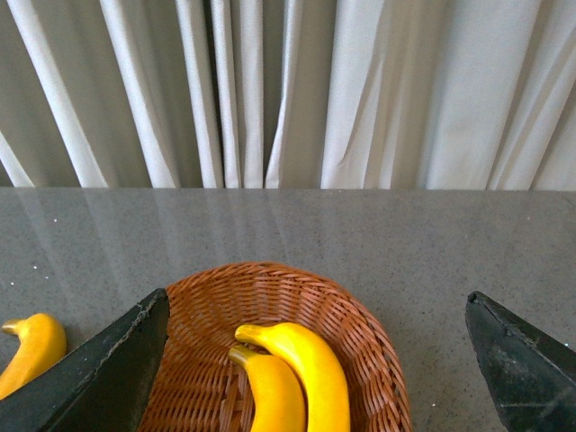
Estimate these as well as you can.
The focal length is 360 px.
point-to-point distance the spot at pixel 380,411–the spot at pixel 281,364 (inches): 3.4
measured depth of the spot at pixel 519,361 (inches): 3.1
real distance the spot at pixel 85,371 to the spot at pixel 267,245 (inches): 17.5
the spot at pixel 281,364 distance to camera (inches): 11.9
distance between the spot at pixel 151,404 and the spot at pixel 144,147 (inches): 17.5
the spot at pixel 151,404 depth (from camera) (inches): 12.0
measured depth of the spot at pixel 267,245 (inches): 20.1
